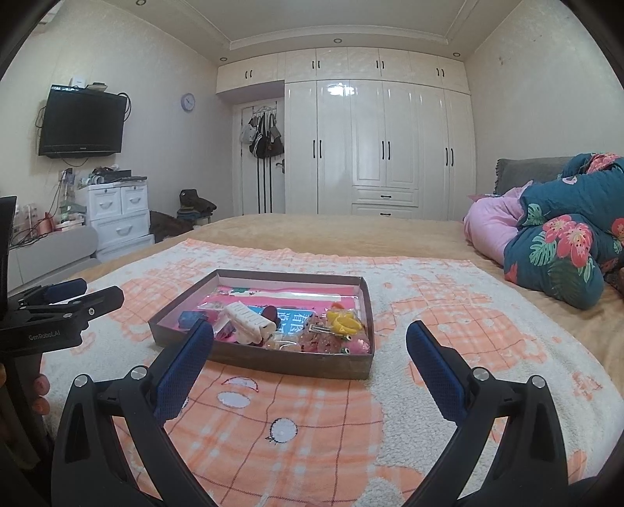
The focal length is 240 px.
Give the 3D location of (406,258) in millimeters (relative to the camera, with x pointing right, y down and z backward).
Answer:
(294, 5, -689)

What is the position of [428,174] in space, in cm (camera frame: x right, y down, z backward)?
(138.7, -95.1, -242.7)

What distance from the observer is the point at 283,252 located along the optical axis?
70.8 cm

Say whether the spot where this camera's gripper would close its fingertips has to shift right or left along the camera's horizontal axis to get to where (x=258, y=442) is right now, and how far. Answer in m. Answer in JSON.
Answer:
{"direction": "left", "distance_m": 0.045}

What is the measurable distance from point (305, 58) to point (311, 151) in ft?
4.361

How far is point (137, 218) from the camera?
139.6 cm

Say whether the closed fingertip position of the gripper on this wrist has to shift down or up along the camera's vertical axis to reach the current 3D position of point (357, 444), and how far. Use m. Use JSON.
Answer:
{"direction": "down", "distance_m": 0.123}

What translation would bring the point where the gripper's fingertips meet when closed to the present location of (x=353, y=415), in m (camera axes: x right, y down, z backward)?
(0.041, 0.114, -0.060)

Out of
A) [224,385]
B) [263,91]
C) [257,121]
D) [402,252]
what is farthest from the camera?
[257,121]

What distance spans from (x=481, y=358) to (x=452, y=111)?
3089mm

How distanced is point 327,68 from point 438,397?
3.232 m

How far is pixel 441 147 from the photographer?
7.554 feet

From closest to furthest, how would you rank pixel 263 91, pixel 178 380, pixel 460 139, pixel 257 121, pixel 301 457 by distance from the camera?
pixel 178 380
pixel 301 457
pixel 460 139
pixel 263 91
pixel 257 121

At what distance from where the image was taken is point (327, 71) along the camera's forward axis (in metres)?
2.281

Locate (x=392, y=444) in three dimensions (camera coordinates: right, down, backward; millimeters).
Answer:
(71, 160, -149)

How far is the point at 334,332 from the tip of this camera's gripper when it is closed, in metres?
0.161

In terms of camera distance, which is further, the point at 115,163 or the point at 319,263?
the point at 115,163

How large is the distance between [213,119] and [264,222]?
2.299 metres

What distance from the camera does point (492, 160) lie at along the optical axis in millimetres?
1889

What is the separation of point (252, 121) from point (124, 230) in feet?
8.502

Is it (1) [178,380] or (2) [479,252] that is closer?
(1) [178,380]

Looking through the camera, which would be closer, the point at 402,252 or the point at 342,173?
the point at 402,252

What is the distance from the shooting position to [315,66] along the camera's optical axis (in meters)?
2.281

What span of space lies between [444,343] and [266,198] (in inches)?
131.72

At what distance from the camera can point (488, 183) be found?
6.736 ft

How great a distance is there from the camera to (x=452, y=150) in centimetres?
228.0

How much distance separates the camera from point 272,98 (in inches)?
114.83
